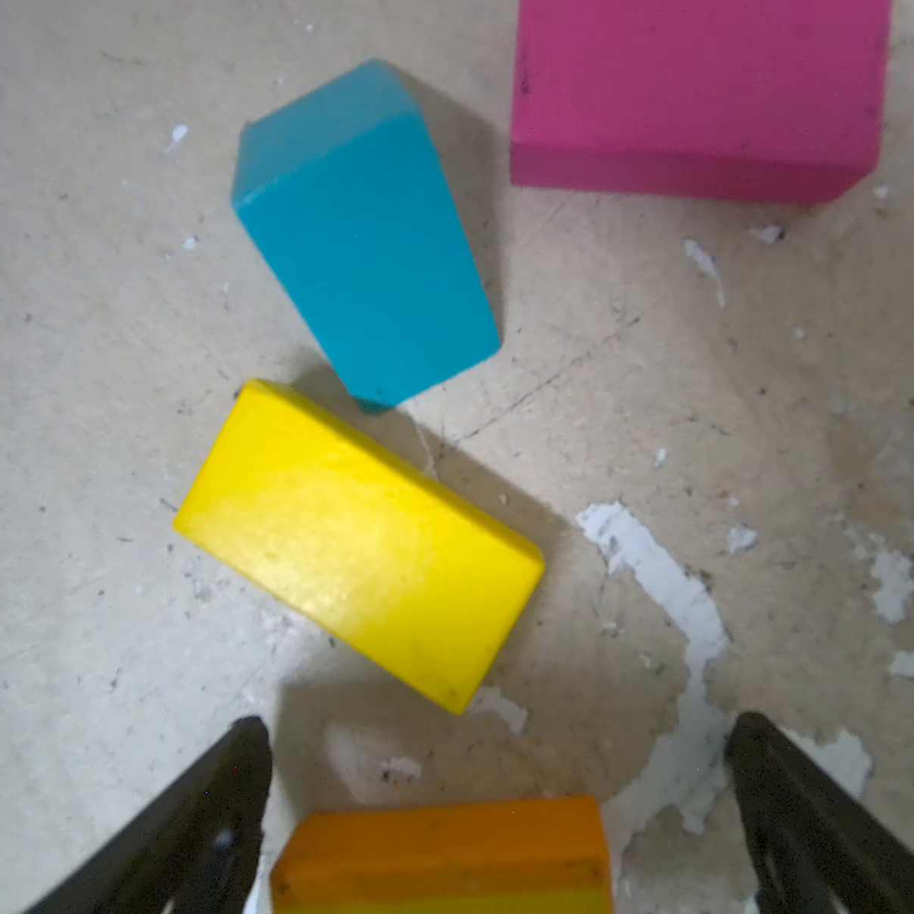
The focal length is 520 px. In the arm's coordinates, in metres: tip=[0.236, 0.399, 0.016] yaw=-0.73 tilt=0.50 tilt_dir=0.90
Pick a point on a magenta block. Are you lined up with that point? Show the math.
Magenta block: pixel (701, 95)
Where the gripper would land: (490, 733)
Error right in the image ~ 0.035 m
Error up in the image ~ 0.105 m
Image right, in the arm's axes = (cos(yaw), sin(yaw)) = (cos(-0.73), sin(-0.73)) = (0.745, -0.667)
Image up, in the arm's axes = (-sin(yaw), cos(yaw)) = (0.667, 0.745)
Move = error right * image right + error up * image up = 0.035 * (0.745, -0.667) + 0.105 * (0.667, 0.745) = (0.096, 0.055) m
Target = tip + move = (0.236, 0.399) + (0.096, 0.055) = (0.332, 0.454) m
Distance to move = sqrt(0.096**2 + 0.055**2) = 0.111 m
Lined up (within 0.02 m)? 0.111 >= 0.02, so no
